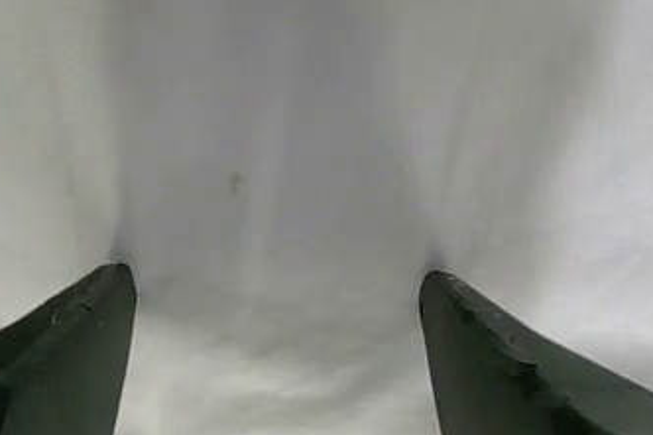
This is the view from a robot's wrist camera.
[request] Is the cloth seen at (286, 48) less than 20 millimetres from where the fingers end?
Options: Yes | No
[reply] No
